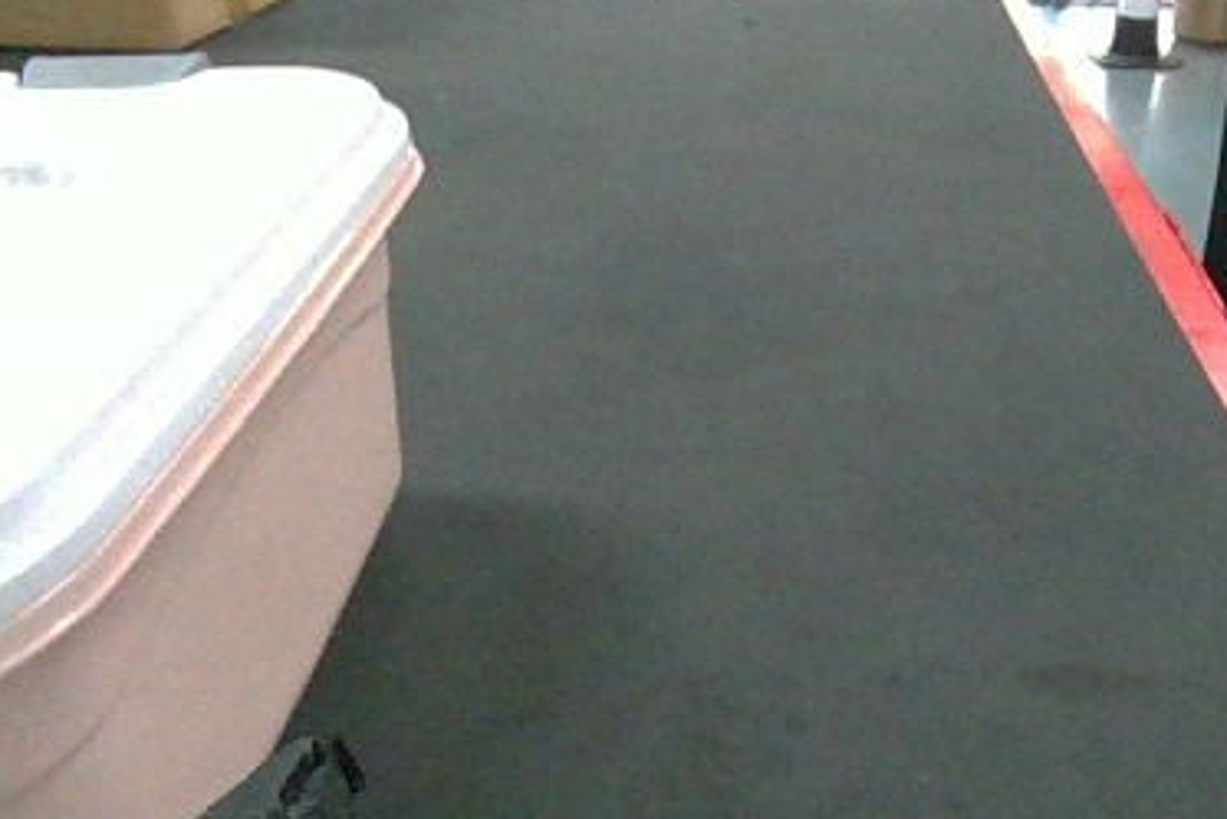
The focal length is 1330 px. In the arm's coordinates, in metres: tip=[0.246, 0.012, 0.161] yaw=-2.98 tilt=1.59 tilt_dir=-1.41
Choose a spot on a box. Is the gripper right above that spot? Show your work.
Box: at (41, 649)
Going straight down, the gripper lands: below the image
Offset right in the image ~ -0.138 m
Offset up in the image ~ 0.111 m
Image right, in the arm's axes = (cos(yaw), sin(yaw)) = (cos(-2.98), sin(-2.98)) = (-0.987, -0.161)
Image up, in the arm's axes = (-sin(yaw), cos(yaw)) = (0.161, -0.987)
Move = offset right * image right + offset up * image up = -0.138 * (-0.987, -0.161) + 0.111 * (0.161, -0.987) = (0.154, -0.087) m
Goal = tip + move = (0.246, 0.012) + (0.154, -0.087) = (0.400, -0.075) m
Distance to move = sqrt(0.154**2 + (-0.087)**2) = 0.177 m
Lined up (within 0.02 m)? 0.177 >= 0.02, so no
